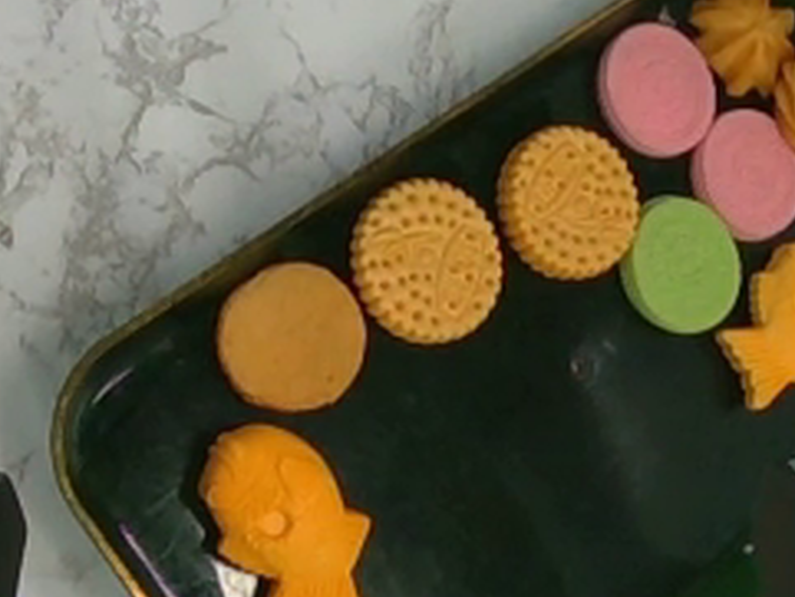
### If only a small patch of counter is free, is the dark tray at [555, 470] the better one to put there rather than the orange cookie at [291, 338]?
No

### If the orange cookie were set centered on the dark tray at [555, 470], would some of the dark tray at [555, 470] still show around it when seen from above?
Yes

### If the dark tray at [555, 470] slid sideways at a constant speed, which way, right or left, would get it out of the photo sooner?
Right

